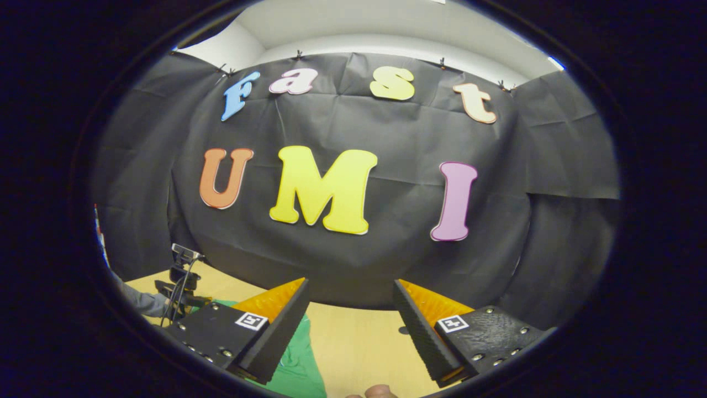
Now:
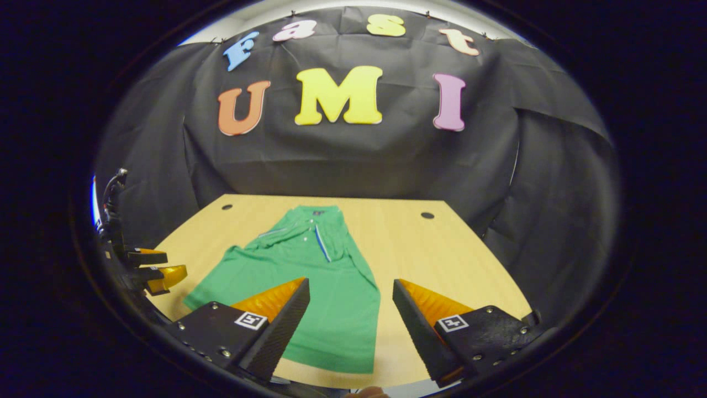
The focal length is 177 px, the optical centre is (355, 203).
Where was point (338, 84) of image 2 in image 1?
[322, 174]
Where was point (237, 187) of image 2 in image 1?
[210, 259]
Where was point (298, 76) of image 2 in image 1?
[280, 153]
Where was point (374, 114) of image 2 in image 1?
[359, 223]
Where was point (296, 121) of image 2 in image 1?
[271, 214]
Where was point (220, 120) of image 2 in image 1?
[202, 183]
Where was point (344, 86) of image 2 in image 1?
[328, 179]
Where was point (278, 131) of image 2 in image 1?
[252, 220]
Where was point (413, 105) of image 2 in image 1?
[409, 211]
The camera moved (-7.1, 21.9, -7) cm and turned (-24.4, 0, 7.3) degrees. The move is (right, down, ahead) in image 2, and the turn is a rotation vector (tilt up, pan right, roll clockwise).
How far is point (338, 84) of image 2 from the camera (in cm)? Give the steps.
Match in image 1: (322, 174)
Lens distortion: too large to triangulate
Depth by eye ≈ 57.3 cm
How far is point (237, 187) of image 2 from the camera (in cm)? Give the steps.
Match in image 1: (210, 259)
Lens distortion: too large to triangulate
Depth by eye ≈ 75.6 cm
